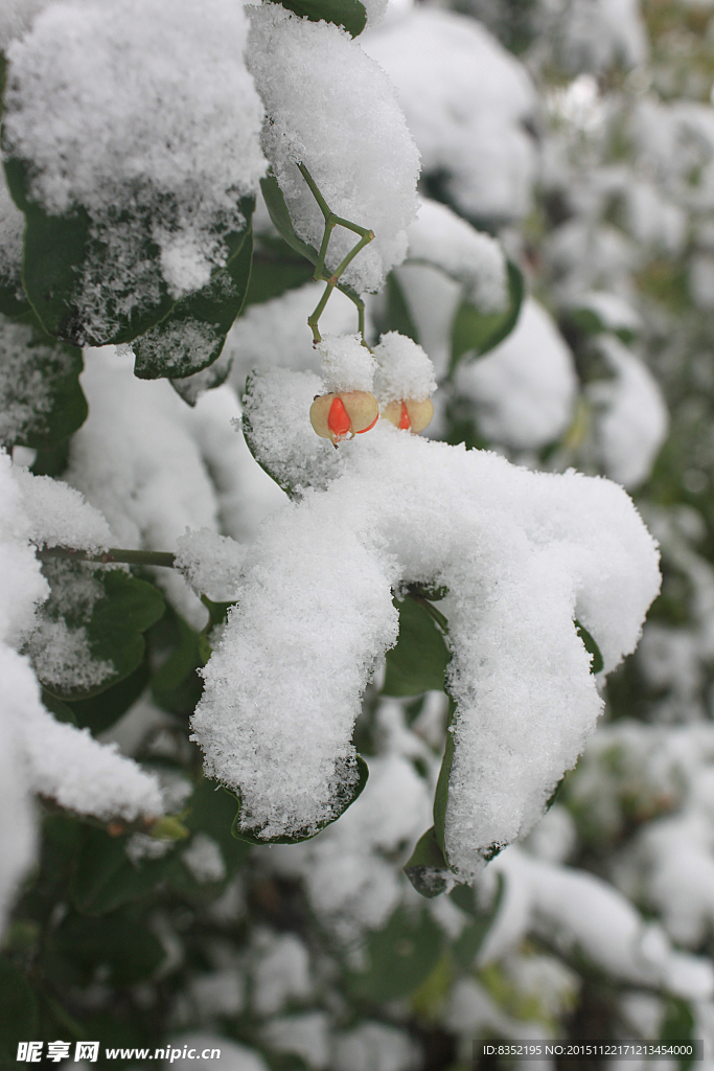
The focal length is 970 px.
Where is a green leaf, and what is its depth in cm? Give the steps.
Position in the image: (444, 782)
Endpoints: (446, 863), (451, 701)
Size in the image = sqrt((451 - 446)^2 + (863 - 701)^2) = 162 px
Real size ≈ 2.3 cm
Distance = focal length * real size / size in the image = 970 * 2.3 / 162 = 13.8 cm
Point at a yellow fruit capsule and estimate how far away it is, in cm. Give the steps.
Position in the image: (344, 414)
Endpoints: (311, 422), (377, 407)
Size in the image = sqrt((377 - 311)^2 + (422 - 407)^2) = 68 px
Real size ≈ 1.0 cm
Distance = focal length * real size / size in the image = 970 * 1.0 / 68 = 14.3 cm
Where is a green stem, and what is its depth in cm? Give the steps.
Position in the image: (113, 555)
Endpoints: (38, 551), (175, 560)
Size in the image = sqrt((175 - 38)^2 + (560 - 551)^2) = 137 px
Real size ≈ 2.2 cm
Distance = focal length * real size / size in the image = 970 * 2.2 / 137 = 15.6 cm
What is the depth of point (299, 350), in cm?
20.8
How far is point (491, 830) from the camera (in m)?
0.136
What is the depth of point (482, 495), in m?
0.157
